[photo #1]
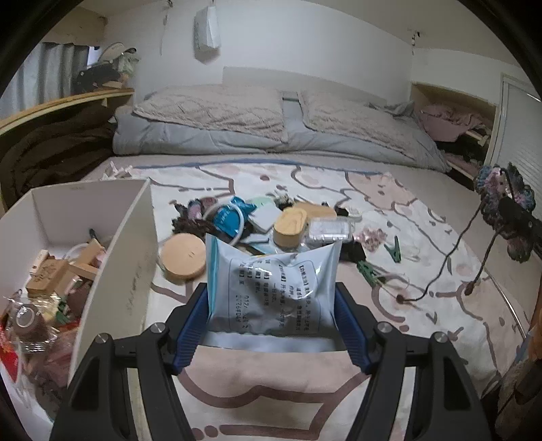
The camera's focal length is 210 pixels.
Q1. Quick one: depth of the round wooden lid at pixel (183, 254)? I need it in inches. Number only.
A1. 10.6

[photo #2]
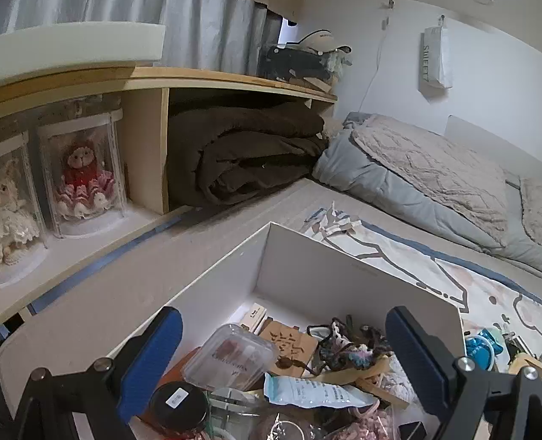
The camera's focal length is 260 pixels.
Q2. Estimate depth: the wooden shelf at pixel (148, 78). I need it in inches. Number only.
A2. 13.4

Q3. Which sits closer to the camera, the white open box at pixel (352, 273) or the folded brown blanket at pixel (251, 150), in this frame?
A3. white open box

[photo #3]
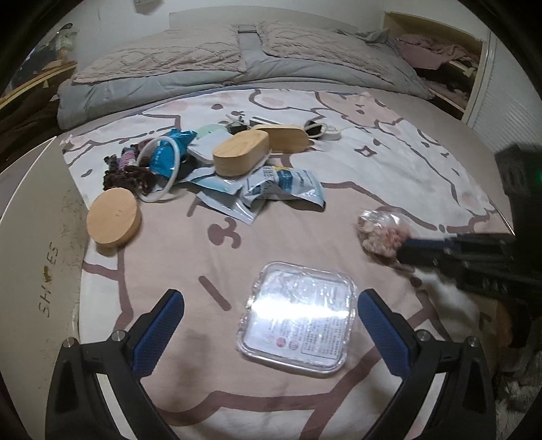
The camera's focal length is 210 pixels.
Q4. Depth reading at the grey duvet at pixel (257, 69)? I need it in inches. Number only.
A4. 24.1

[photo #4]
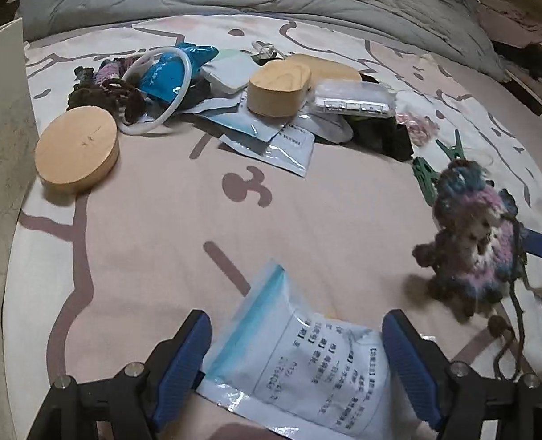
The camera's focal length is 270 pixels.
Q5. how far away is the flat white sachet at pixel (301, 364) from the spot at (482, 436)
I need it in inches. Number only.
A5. 4.7

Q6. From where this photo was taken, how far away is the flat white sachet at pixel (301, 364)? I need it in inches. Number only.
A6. 3.9

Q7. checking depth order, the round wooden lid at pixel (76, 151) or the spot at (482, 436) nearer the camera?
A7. spot at (482, 436)

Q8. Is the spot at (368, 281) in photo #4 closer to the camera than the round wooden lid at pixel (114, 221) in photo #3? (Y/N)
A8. Y.

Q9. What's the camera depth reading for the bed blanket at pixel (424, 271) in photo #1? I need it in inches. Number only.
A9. 11.6

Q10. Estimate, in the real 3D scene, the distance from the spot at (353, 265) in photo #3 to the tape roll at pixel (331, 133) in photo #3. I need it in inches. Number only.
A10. 9.4

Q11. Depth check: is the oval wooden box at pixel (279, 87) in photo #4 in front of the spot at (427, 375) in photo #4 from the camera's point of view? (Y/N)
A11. N.

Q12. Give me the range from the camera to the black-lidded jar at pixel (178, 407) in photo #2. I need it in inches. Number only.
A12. 6.2

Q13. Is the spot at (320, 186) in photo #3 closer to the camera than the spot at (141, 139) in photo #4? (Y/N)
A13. N.

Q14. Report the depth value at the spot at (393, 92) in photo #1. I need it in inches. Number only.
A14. 42.9

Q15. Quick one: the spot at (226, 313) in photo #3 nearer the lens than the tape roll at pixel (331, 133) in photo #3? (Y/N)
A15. Y.

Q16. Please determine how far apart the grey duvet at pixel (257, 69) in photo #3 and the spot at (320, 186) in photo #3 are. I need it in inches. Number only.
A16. 27.6

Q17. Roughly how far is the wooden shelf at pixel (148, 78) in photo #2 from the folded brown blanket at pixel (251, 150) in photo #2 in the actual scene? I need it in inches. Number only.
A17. 10.0

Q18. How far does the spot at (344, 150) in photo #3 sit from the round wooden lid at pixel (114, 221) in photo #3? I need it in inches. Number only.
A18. 12.7

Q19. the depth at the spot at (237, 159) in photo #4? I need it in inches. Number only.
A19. 7.3

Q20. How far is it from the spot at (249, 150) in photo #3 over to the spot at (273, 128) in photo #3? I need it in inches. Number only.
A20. 3.2

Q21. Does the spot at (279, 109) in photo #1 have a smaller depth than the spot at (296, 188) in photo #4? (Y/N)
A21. N.

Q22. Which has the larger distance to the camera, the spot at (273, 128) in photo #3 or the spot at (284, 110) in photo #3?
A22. spot at (284, 110) in photo #3

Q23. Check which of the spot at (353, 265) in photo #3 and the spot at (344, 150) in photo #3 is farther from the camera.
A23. spot at (344, 150) in photo #3

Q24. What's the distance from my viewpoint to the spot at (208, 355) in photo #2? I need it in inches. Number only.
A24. 7.8

